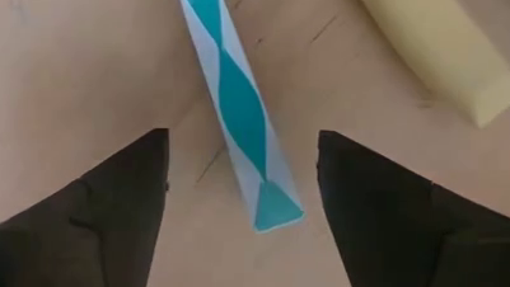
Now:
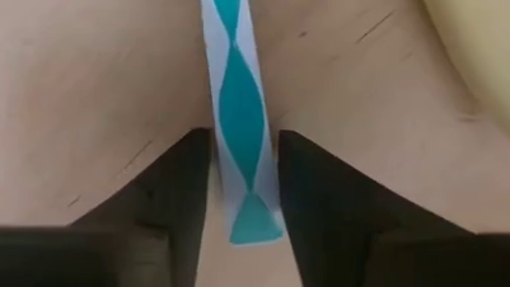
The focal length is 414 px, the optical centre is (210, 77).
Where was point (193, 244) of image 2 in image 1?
on the gripper
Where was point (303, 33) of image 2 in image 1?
[259, 40]
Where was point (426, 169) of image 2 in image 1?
[391, 155]
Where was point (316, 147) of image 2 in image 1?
on the gripper
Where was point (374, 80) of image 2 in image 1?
[330, 77]
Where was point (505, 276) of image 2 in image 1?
on the gripper
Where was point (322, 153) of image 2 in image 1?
on the gripper
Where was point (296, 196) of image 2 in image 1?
on the gripper
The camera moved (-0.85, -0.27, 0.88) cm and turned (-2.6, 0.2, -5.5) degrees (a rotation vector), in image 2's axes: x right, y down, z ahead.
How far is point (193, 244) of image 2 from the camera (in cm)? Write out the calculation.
Same point in image 1: it moves with the camera, so can't triangulate
Depth ≈ 8.1 cm
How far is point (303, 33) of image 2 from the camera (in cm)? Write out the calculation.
Same point in image 1: (259, 40)
Lens distortion: small
With the camera's turn undone = (259, 40) rotated by (2.6, -0.2, 5.5) degrees = (262, 26)
Shift in x = 262 - 303 = -41 px
Pixels from centre = 262 - 210 = 52 px
Depth = (focal length · move right - pixels from centre · move ahead) / shift = (414 · (-0.85) - 52 · 0.88) / (-41) = (-351.9 - 45.76) / (-41) = -397.66 / (-41) = 9.7 cm
